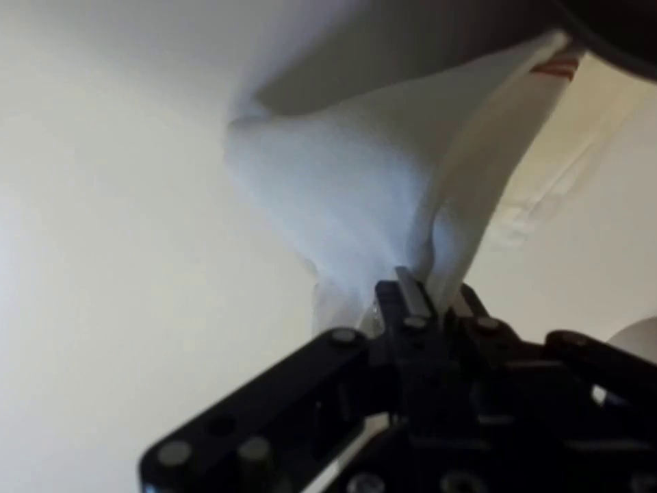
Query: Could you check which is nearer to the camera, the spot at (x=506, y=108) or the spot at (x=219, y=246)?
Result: The spot at (x=506, y=108).
